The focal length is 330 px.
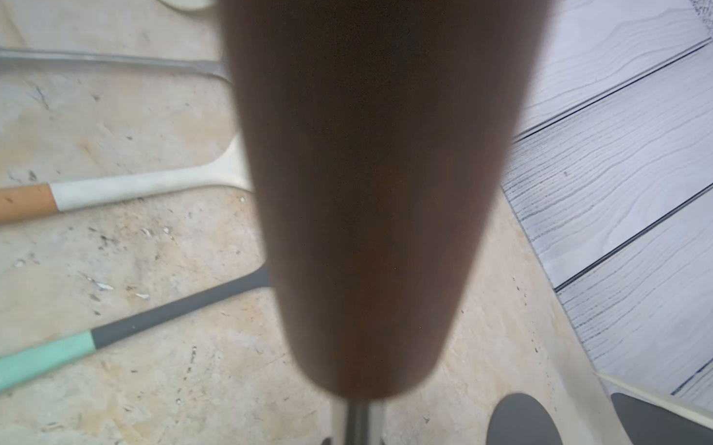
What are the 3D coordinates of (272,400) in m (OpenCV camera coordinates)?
(-0.061, 0.121, 0.226)

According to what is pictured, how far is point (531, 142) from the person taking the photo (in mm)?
497

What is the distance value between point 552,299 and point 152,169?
0.509 meters

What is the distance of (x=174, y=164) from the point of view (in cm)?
25.7

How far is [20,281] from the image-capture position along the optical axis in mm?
184

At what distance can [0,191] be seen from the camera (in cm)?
18.9

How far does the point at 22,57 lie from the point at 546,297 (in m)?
0.586

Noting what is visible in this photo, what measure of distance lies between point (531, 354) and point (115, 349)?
43.1 cm

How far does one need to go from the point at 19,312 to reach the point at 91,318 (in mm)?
33

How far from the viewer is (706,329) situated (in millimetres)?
399

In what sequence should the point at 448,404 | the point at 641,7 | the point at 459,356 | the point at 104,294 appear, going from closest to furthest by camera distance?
1. the point at 104,294
2. the point at 448,404
3. the point at 459,356
4. the point at 641,7

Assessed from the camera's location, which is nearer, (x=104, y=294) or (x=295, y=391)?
(x=104, y=294)

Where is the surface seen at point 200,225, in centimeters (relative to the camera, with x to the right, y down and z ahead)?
(-11.9, 0.4, 24.9)

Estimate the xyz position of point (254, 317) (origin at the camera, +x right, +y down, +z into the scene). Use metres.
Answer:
(-0.078, 0.068, 0.243)

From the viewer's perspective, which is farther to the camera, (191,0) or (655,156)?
(655,156)

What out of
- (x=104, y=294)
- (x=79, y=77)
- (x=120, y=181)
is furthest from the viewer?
(x=79, y=77)

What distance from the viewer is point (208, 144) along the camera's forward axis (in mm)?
279

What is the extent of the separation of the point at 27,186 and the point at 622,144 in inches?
23.08

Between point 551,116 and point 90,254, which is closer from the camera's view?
point 90,254

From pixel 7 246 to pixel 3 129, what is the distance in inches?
2.88

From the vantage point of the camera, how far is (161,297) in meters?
0.216

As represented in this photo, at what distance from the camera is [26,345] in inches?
6.84

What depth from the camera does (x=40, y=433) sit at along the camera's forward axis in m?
0.162
